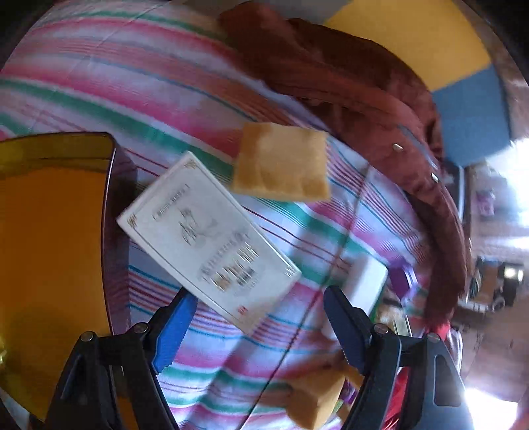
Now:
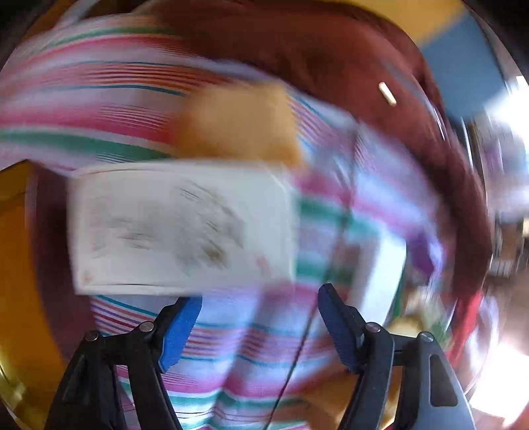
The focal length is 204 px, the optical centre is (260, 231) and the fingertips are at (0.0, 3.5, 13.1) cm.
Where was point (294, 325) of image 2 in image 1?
[293, 315]
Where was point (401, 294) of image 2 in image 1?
[378, 306]
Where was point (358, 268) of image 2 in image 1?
[348, 279]
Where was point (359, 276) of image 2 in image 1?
[348, 285]
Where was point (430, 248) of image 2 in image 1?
[408, 274]
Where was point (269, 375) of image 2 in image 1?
[266, 357]
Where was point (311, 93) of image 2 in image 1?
[340, 137]
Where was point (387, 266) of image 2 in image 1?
[371, 282]
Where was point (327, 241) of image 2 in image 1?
[329, 254]
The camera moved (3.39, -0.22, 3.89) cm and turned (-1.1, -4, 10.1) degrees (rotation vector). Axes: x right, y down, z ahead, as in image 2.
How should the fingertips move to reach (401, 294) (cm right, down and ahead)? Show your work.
In image 1: (378, 306)
Lens distortion: too large to triangulate
Depth by eye: about 18.1 cm
Right of the camera: about 15.9 cm
Down from the camera: about 7.1 cm
Offset = (right, down, depth) - fingertips = (15.9, 7.1, 18.1) - (0.0, 3.5, 13.1) = (15.9, 3.6, 5.0) cm
Would closing now pinch that exact spot? no
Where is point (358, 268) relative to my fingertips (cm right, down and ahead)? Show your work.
In image 1: (348, 279)
Lens distortion: too large to triangulate
Depth by eye: about 15.0 cm
Right of the camera: about 8.0 cm
Down from the camera: about 3.0 cm
Offset = (right, down, depth) - fingertips = (8.0, 3.0, 15.0) - (0.0, 3.5, 13.1) = (8.0, -0.5, 1.9) cm
Would closing now pinch that exact spot? no
